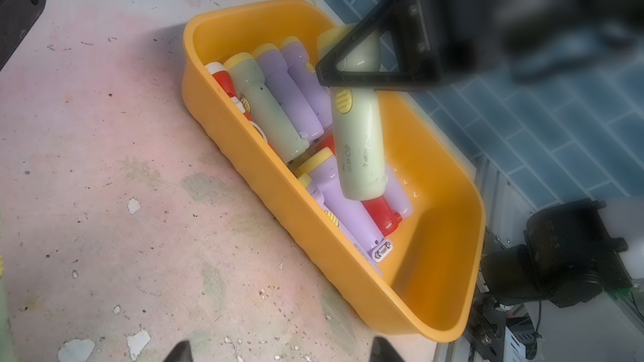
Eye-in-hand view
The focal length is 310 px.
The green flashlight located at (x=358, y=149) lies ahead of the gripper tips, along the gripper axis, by 0.141 metres.
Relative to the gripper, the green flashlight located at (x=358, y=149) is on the right.
